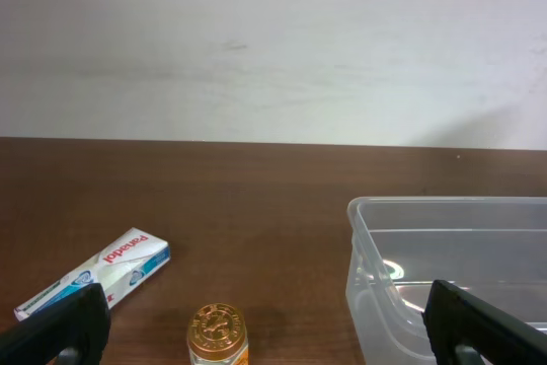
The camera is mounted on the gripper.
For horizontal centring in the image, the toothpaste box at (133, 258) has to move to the right.
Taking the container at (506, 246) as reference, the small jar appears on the left side in the photo.
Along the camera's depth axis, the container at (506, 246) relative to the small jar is farther.
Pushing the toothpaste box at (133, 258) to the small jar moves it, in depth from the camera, closer
